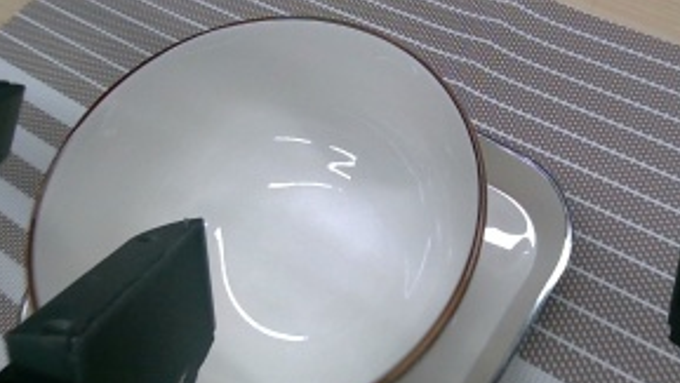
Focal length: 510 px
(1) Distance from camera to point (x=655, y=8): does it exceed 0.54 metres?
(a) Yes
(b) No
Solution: b
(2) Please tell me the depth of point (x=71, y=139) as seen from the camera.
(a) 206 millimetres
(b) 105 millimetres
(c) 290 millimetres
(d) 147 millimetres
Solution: d
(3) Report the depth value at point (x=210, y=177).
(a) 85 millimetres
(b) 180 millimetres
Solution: b
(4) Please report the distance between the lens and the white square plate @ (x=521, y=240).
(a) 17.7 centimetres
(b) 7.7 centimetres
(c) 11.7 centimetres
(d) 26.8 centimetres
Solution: a
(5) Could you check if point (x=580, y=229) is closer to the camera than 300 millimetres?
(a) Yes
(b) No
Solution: a
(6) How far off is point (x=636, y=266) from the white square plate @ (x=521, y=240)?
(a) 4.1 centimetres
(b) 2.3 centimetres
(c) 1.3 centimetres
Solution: a
